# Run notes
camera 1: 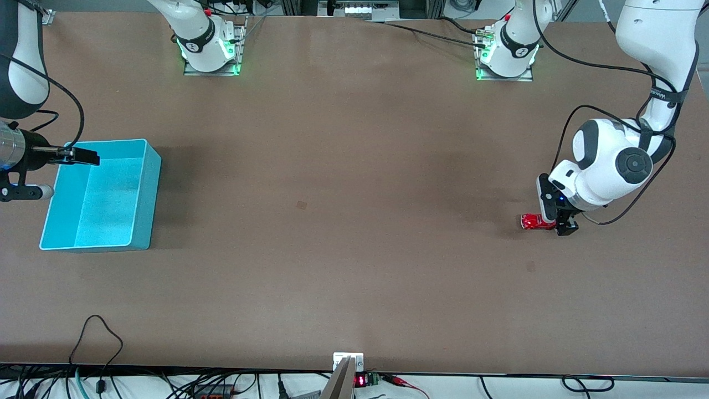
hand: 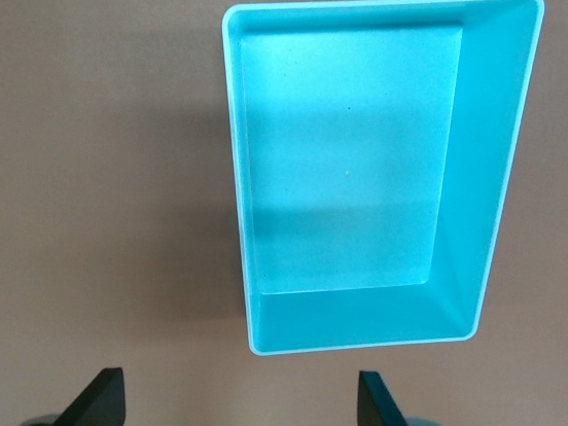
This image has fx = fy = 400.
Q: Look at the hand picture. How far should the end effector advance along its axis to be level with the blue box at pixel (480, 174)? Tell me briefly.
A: Roughly 23.0 cm ahead of the tips.
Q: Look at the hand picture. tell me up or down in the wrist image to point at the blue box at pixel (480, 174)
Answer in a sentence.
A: Go up to aim at the blue box at pixel (480, 174).
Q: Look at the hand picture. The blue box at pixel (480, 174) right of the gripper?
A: yes
